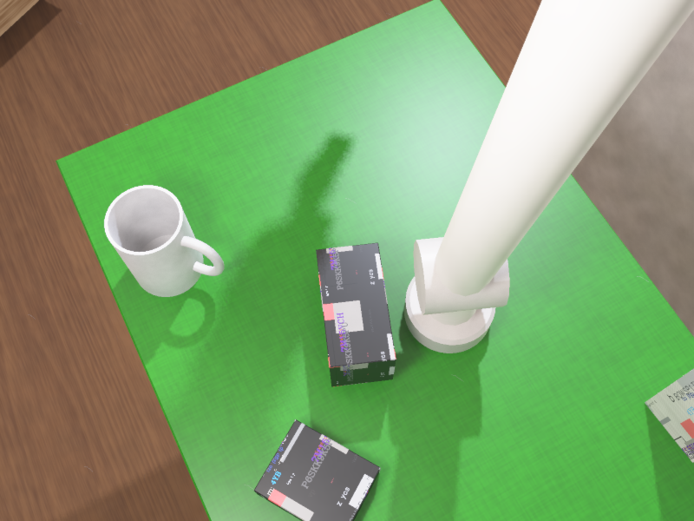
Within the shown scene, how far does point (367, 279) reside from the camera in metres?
0.72

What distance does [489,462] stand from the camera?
722 millimetres

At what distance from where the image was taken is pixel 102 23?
1787 mm

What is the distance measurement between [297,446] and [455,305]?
198mm

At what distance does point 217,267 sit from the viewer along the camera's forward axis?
0.74 metres

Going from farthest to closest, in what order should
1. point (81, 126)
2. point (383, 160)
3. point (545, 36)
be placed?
point (81, 126), point (383, 160), point (545, 36)

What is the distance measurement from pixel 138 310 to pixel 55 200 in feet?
3.00

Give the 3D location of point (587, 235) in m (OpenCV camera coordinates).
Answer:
(0.261, -0.027, 0.819)

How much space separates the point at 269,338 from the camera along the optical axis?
2.544 ft

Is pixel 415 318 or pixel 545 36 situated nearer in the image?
pixel 545 36

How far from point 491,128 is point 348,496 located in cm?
40.4

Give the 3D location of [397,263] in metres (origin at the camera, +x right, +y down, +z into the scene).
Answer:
(0.054, 0.003, 0.808)

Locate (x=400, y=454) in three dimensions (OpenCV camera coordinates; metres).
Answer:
(0.051, 0.186, 0.726)

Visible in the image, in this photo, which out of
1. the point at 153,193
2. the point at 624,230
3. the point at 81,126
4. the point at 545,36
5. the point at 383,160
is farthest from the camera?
the point at 81,126

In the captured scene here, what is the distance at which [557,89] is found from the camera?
1.048 feet

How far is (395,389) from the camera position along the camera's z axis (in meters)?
0.75

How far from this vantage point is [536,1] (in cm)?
179.8

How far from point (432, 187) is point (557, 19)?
0.56 meters

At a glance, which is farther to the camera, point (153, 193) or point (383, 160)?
point (383, 160)

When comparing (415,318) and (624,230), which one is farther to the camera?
(624,230)

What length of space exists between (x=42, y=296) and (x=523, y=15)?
1.24 meters

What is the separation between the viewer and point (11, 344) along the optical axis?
57.61 inches

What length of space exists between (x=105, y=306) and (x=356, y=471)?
0.94 m
